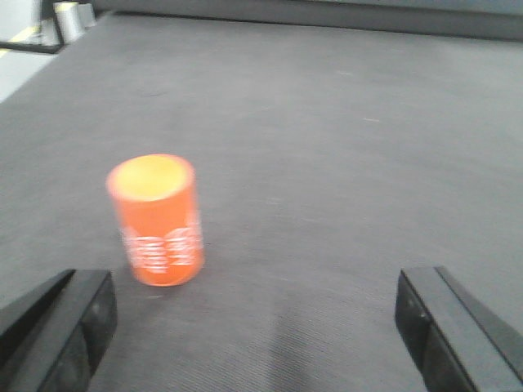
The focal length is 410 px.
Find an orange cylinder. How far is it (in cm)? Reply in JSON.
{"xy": [151, 188], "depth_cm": 23.6}
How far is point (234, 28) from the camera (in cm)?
67.5
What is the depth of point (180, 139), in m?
0.423
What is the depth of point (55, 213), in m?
0.333
